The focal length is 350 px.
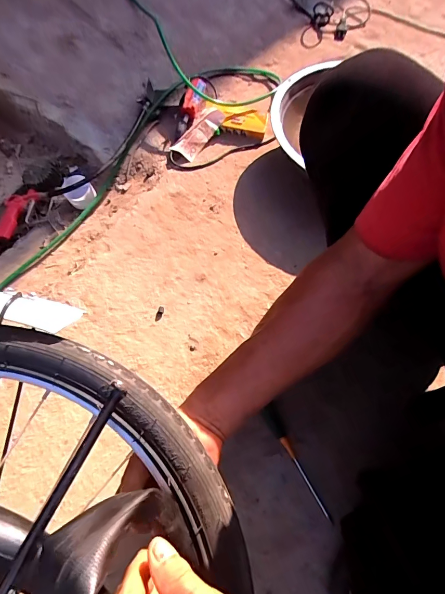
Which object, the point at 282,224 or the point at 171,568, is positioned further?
the point at 282,224

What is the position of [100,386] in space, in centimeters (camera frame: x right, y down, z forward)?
(-11.0, 8.1, 31.4)

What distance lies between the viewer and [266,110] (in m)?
0.821

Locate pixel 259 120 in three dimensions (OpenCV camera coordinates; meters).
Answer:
(0.085, -0.410, 0.812)

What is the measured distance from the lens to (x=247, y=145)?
810 millimetres

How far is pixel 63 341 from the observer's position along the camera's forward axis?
32.5 centimetres

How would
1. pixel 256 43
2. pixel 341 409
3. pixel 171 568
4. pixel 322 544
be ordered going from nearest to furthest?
pixel 171 568 → pixel 322 544 → pixel 341 409 → pixel 256 43

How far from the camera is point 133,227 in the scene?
710mm

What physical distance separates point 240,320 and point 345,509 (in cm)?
32.6

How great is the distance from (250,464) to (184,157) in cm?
63.6

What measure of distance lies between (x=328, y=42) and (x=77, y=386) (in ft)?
3.618

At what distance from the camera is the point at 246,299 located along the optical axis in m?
0.655

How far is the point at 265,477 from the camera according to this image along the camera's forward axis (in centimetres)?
52.4

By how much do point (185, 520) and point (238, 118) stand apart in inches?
31.36

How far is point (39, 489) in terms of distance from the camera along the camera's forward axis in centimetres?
51.8

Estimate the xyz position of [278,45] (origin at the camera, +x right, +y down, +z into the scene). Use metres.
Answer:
(0.152, -0.683, 0.948)

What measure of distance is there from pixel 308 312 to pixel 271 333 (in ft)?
0.152

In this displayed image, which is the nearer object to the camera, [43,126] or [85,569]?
[85,569]

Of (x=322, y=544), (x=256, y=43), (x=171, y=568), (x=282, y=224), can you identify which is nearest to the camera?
(x=171, y=568)

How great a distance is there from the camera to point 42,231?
72.7cm

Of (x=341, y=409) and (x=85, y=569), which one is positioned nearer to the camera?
(x=85, y=569)

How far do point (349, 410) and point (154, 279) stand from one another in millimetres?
416

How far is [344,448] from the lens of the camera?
54.8cm
